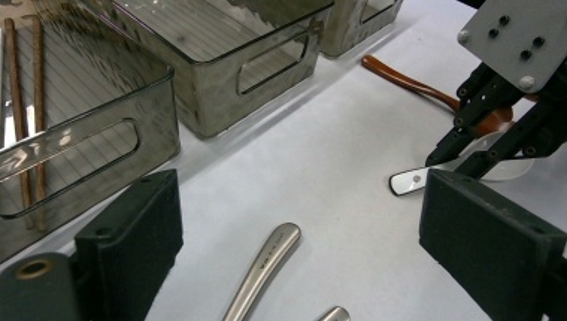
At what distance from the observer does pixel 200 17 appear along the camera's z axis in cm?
37.6

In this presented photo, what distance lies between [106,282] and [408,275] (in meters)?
0.204

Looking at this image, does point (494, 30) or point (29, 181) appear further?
point (29, 181)

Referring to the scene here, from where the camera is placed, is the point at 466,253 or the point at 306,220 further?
the point at 306,220

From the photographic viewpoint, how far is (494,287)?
0.074 metres

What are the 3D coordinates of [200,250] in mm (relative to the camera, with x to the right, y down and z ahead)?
(-54, 59, 209)

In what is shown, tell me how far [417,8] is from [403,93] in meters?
0.205

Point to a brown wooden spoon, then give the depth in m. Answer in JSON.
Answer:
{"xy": [414, 81], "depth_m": 0.345}

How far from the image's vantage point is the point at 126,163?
210 mm

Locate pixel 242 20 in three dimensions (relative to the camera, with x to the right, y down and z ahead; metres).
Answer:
(-0.048, -0.163, 0.374)

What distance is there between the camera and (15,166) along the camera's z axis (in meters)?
0.152

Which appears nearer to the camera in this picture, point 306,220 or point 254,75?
point 306,220

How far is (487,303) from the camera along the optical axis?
0.251 feet

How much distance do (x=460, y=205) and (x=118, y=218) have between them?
0.270 ft

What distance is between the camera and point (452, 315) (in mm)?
207

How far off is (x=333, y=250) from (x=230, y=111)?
0.133m

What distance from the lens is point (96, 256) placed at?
0.202 ft

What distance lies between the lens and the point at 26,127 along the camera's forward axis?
24.3 centimetres
